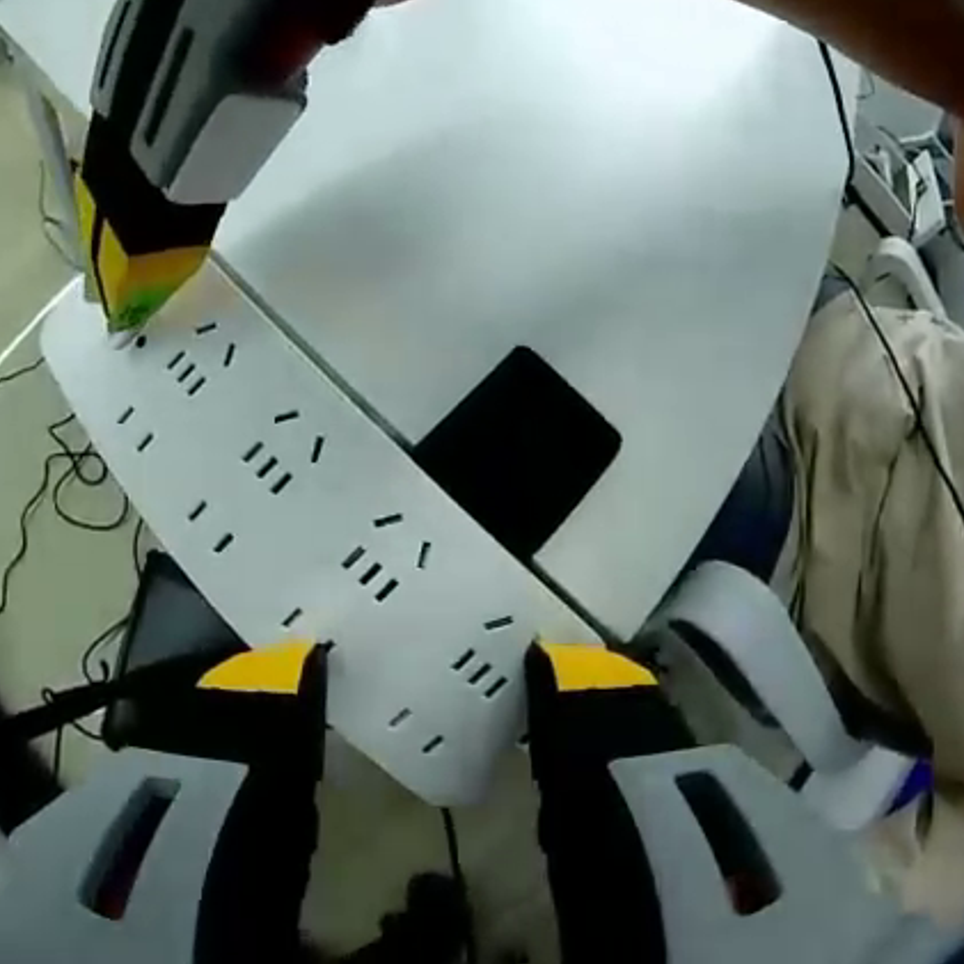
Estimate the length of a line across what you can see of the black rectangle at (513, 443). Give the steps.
Real size ~ 5.0 cm
Edge pixels: (465, 397), (578, 505)
Size in the image = sqrt((578 - 465)**2 + (505 - 397)**2) = 156 px
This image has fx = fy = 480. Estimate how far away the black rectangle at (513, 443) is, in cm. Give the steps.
Depth = focal length * real size / size in the image = 480 * 5.0 / 156 = 15.4 cm
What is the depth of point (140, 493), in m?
0.13
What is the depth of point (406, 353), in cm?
15.8
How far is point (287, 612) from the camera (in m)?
0.12
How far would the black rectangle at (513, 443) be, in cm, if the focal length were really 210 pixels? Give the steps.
Depth = focal length * real size / size in the image = 210 * 5.0 / 156 = 6.7 cm
